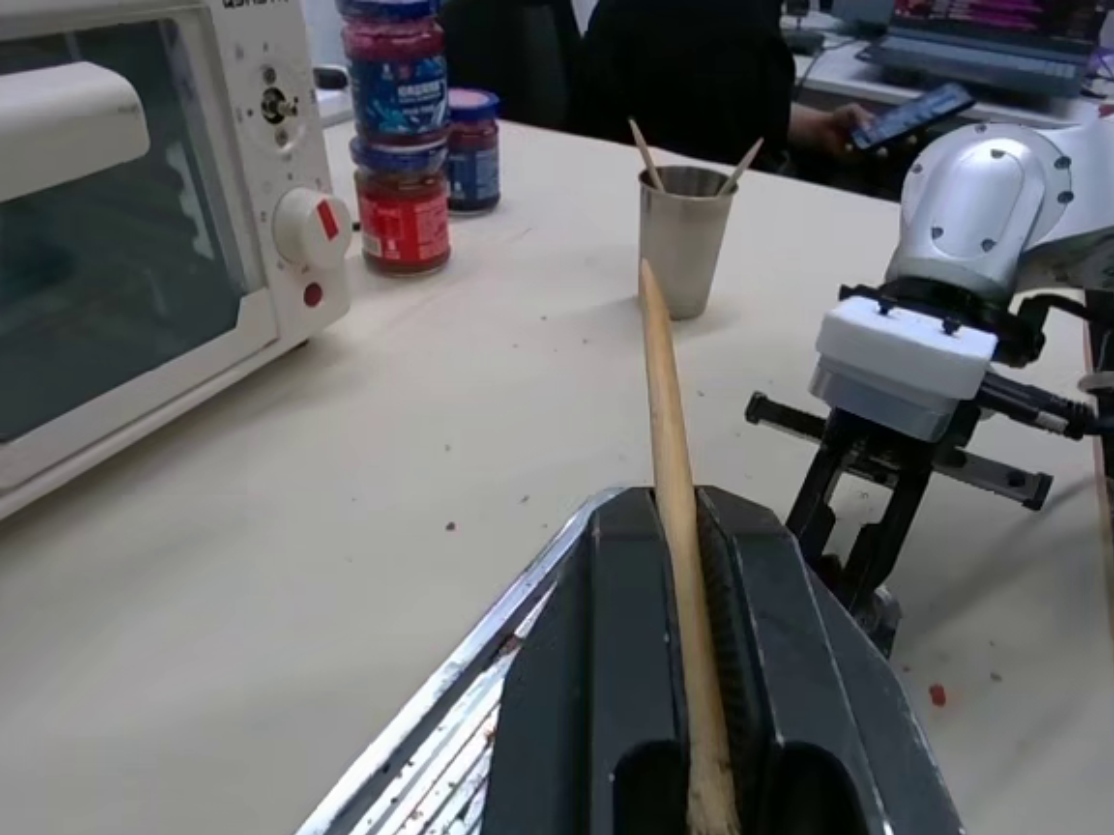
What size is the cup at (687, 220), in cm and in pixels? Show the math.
Real span ≈ 9.8 cm
Endpoints: (687, 167), (687, 317)
Apparent span = 317 - 167 = 150 px
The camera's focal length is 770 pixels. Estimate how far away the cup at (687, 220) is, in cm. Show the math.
Depth = focal length × real span / apparent span = 770 × 9.8 / 150 = 50.3 cm
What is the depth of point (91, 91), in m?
0.235
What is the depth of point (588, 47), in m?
0.997
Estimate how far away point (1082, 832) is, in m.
0.262
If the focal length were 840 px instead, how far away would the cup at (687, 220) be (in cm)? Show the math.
Depth = focal length × real span / apparent span = 840 × 9.8 / 150 = 54.9 cm
